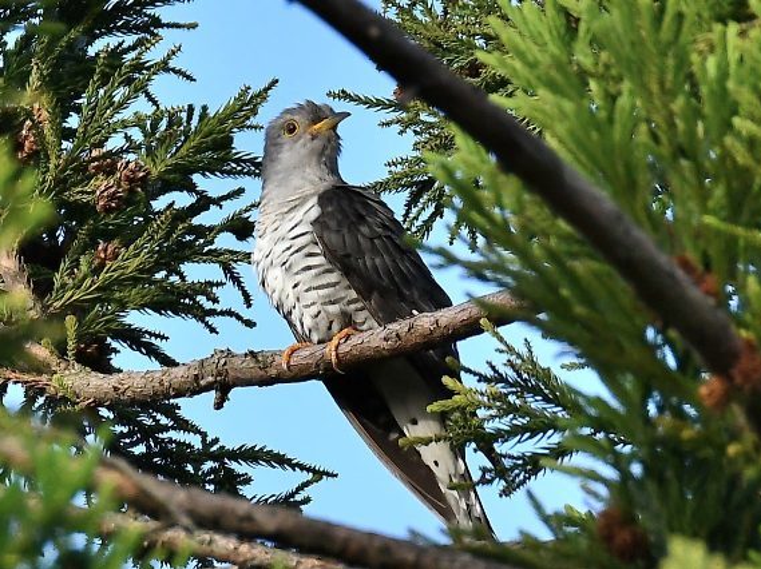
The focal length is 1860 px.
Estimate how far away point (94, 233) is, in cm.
119.6
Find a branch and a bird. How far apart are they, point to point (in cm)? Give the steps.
Branch: at (269, 363), depth: about 120.1 cm
Bird: at (356, 293), depth: about 143.9 cm
Difference across the image: about 6.5 cm
Depth difference = 143.9 - 120.1 = 23.8 cm
Distance = sqrt(difference across the image^2 + depth difference^2) = sqrt(6.5^2 + 23.8^2) = 24.7 cm
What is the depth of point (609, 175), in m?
0.750
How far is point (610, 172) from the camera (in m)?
0.749
